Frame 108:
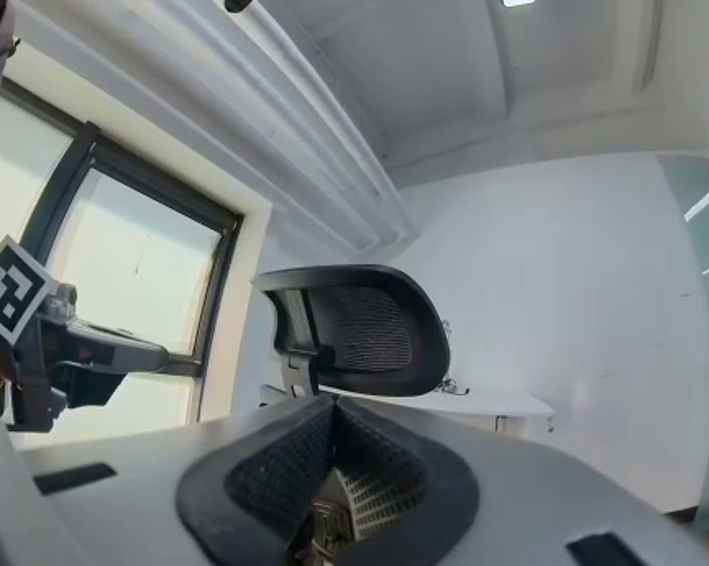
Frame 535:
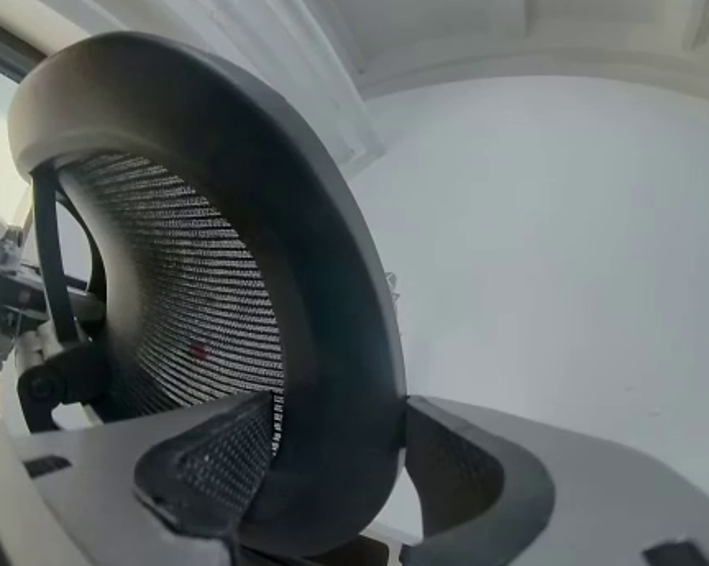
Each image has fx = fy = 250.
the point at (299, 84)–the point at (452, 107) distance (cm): 73.8
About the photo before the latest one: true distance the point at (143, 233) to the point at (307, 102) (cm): 98.3
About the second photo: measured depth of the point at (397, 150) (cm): 110.6
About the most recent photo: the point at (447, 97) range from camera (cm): 106.9
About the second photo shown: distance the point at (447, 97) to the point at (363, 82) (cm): 85.4
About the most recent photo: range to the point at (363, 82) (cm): 157.3
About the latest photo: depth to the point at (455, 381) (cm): 73.1
